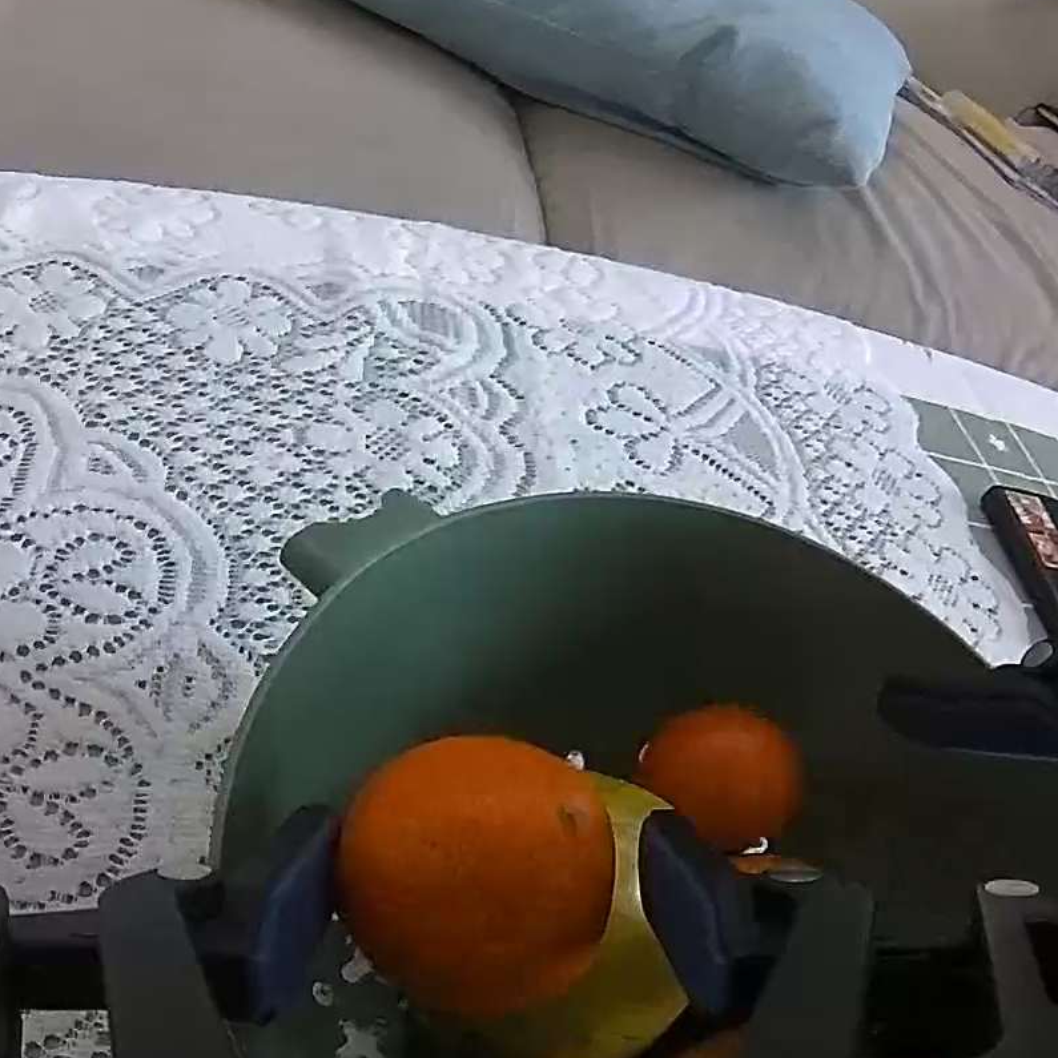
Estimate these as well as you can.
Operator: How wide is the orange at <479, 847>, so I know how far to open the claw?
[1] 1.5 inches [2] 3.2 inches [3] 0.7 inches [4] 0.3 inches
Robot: [1]
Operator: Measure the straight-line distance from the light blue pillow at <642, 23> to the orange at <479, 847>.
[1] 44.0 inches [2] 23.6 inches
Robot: [2]
